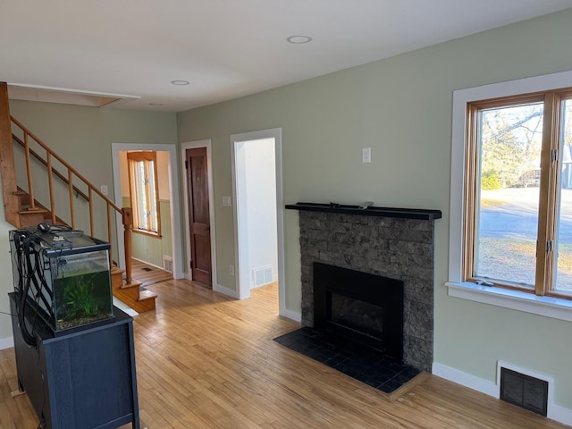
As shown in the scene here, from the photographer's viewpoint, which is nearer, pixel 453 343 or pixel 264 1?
pixel 264 1

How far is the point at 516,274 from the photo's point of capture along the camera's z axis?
8.83ft

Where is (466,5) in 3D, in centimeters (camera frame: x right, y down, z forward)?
(99, -115, 216)

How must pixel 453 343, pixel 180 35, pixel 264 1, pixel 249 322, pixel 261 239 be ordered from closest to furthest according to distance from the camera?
pixel 264 1
pixel 180 35
pixel 453 343
pixel 249 322
pixel 261 239

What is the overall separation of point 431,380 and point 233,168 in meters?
3.13

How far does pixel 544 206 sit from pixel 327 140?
1845mm

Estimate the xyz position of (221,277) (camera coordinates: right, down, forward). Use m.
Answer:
(-0.87, 0.85, 5.30)

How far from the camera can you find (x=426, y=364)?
3082 millimetres

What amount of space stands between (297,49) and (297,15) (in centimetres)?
64

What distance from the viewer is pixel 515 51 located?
247 centimetres

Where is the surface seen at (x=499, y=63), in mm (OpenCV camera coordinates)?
(1378, -974, 2541)

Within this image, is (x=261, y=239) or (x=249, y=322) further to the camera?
(x=261, y=239)

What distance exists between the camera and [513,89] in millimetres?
2490

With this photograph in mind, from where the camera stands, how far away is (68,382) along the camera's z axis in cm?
217

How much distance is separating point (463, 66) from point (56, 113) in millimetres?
4455

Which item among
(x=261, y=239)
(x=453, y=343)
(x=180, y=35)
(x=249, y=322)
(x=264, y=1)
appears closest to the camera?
(x=264, y=1)

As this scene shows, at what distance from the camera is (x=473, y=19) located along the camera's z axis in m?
2.36

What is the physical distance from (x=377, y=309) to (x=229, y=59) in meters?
2.40

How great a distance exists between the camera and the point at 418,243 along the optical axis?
303 cm

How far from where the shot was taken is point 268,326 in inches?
161

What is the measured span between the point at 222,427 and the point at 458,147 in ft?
8.07

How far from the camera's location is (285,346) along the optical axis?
362cm
